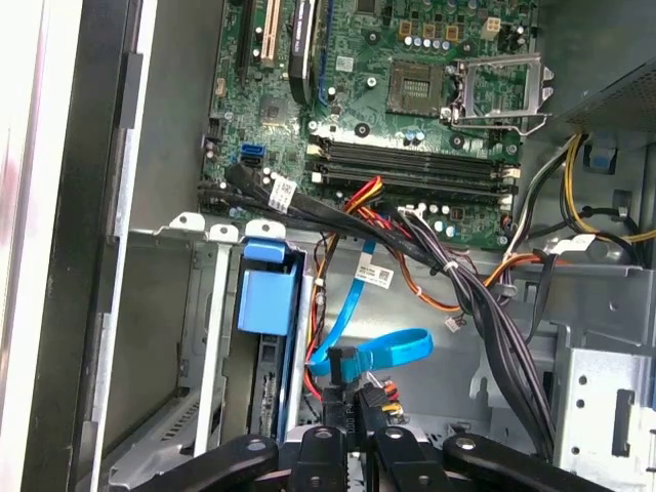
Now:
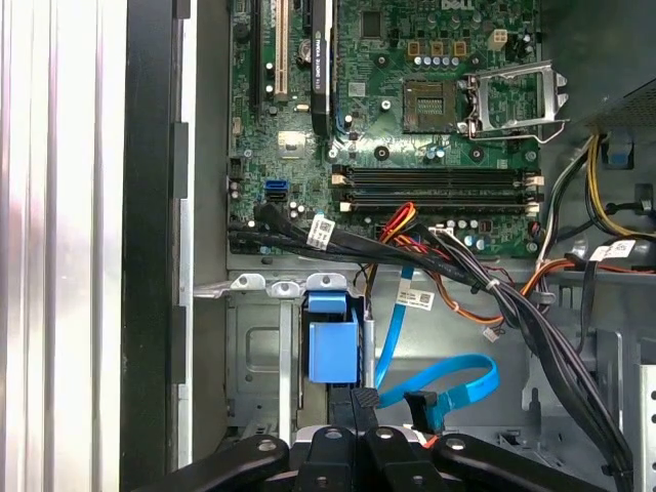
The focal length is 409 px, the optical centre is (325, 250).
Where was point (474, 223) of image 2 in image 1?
[445, 209]
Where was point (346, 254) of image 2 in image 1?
[307, 220]
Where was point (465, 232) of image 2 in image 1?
[437, 217]
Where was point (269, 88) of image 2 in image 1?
[255, 52]
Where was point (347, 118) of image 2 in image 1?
[331, 90]
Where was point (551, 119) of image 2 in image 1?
[534, 112]
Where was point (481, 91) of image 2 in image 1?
[468, 78]
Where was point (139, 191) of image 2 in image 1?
[85, 115]
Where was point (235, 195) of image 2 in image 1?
[210, 155]
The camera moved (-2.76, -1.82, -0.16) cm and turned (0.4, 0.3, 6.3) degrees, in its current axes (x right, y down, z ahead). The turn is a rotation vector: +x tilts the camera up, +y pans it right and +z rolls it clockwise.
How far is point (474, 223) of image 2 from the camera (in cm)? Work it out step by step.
Same point in image 1: (445, 209)
Lens distortion: small
Corrected for the turn = (445, 209) rotated by (-0.4, -0.3, -6.3) degrees = (438, 199)
Parallax in x = 438 - 474 = -36 px
Pixels from centre = 438 - 325 = 113 px
Depth = (focal length * move right - pixels from centre * move ahead) / parallax = (409 * (-2.76) - 113 * (-0.16)) / (-36) = (-1128.84 - (-18.08)) / (-36) = -1110.76 / (-36) = 30.9 cm
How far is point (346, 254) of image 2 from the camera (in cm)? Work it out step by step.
Same point in image 1: (307, 220)
Lens distortion: small
Corrected for the turn = (307, 220) rotated by (-0.4, -0.3, -6.3) degrees = (302, 225)
Parallax in x = 302 - 346 = -44 px
Pixels from centre = 302 - 325 = -23 px
Depth = (focal length * move right - pixels from centre * move ahead) / parallax = (409 * (-2.76) - (-23) * (-0.16)) / (-44) = (-1128.84 - 3.68) / (-44) = -1132.52 / (-44) = 25.7 cm
